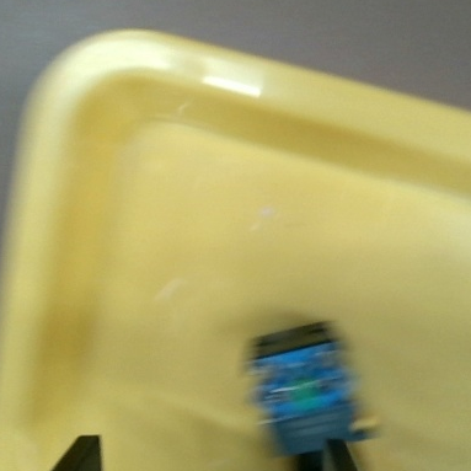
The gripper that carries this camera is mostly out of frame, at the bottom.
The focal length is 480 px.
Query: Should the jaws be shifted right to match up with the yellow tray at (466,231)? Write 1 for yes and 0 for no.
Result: 1
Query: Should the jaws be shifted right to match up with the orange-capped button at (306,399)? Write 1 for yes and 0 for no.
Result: 1
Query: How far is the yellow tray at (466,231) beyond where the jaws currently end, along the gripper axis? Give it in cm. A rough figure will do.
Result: Roughly 3 cm.
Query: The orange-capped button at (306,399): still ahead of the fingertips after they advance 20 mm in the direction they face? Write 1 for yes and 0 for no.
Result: 0
